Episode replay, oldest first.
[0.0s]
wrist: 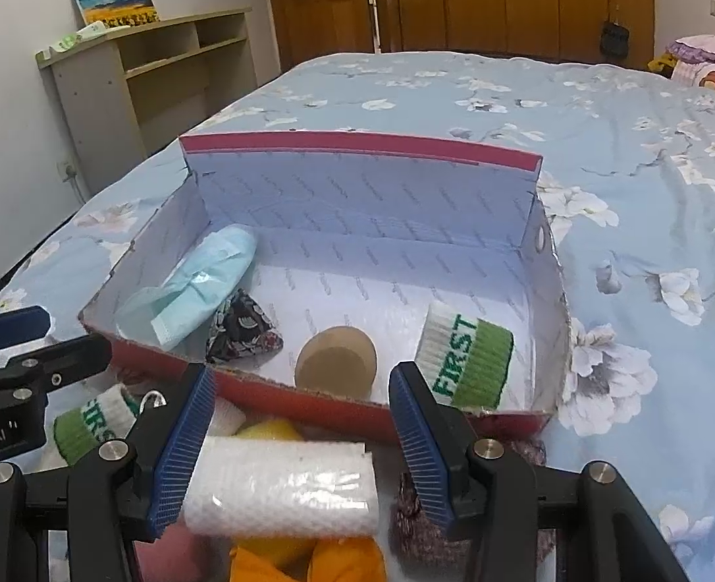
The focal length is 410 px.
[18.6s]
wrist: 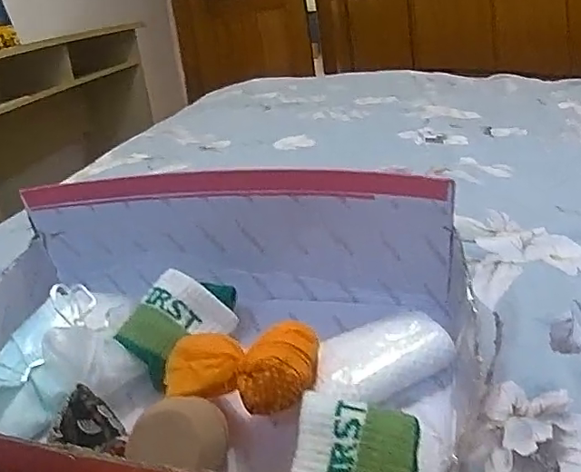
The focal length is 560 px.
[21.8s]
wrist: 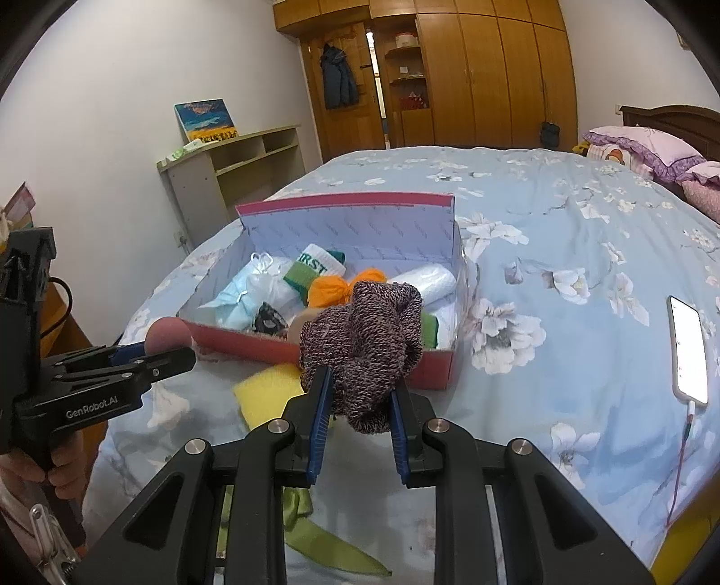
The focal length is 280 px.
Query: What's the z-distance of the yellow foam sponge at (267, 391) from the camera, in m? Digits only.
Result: 0.199
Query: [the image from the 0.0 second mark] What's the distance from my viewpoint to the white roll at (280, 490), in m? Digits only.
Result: 0.146
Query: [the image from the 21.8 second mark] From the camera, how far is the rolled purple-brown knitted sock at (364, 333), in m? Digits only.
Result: 0.121
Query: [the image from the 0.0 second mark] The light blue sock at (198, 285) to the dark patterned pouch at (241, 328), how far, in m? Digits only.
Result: 0.048
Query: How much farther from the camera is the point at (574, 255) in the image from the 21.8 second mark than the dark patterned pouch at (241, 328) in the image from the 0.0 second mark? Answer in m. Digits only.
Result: 0.056
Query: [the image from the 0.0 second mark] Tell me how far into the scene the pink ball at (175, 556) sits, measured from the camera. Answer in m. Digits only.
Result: 0.140
